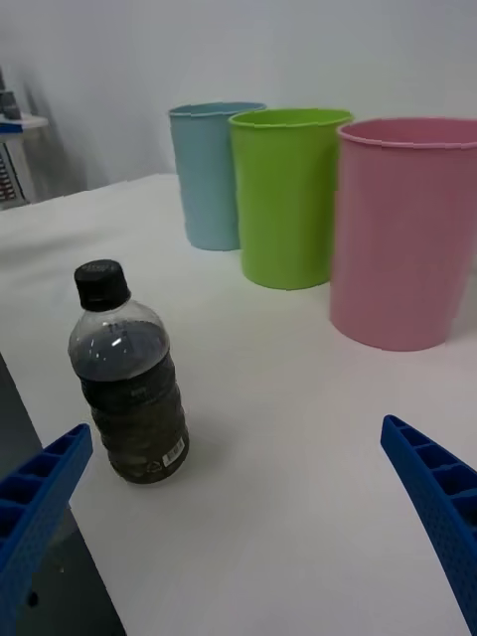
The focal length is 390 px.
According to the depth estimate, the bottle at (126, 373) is 10 in from the camera.
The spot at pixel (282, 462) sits 13 in from the camera.
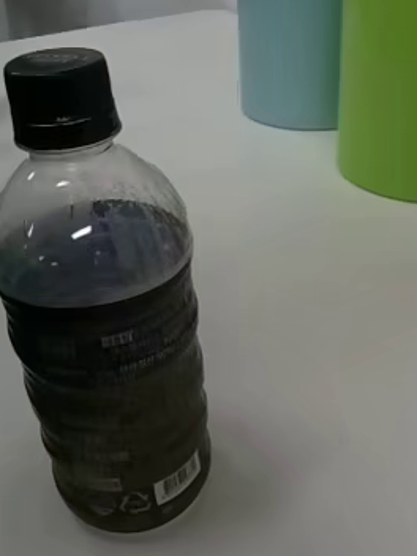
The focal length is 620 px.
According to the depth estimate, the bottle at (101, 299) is 7 in from the camera.
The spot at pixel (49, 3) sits 83 in from the camera.
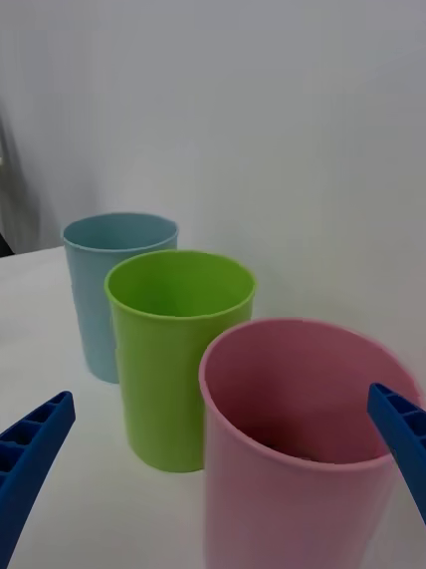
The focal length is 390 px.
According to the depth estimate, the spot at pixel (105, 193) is 42 in from the camera.
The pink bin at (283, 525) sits 10 in from the camera.
